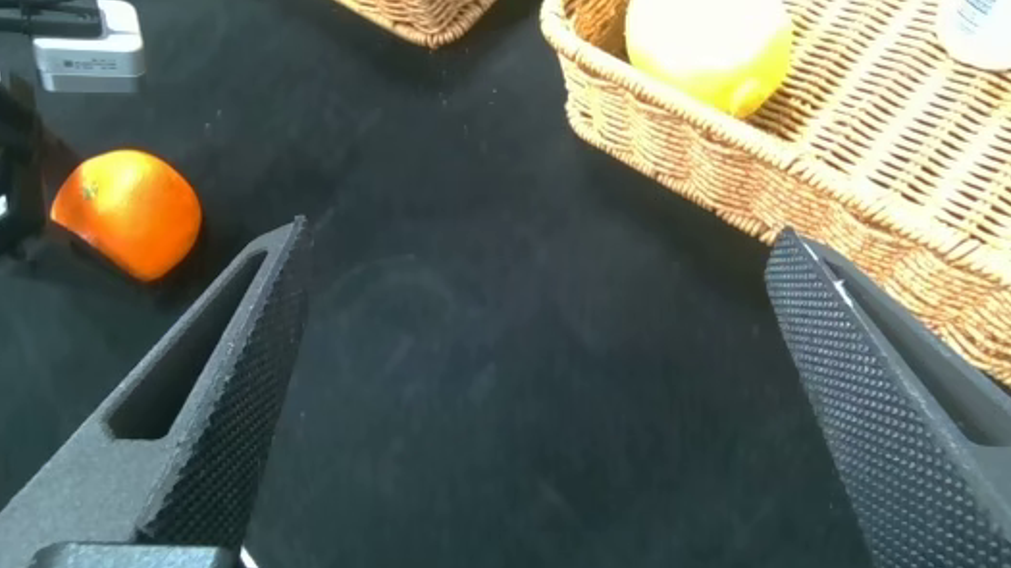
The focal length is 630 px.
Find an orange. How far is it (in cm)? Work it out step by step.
Location: (128, 212)
Opposite edges: (101, 253), (166, 162)
Apparent span = sqrt((166 - 101)**2 + (253 - 162)**2) = 112 px
Physical span ~ 6.0 cm
Depth = focal length * physical span / apparent span = 630 * 6.0 / 112 = 33.8 cm
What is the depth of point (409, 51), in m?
0.382
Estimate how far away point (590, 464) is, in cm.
25.5
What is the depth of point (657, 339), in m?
0.268
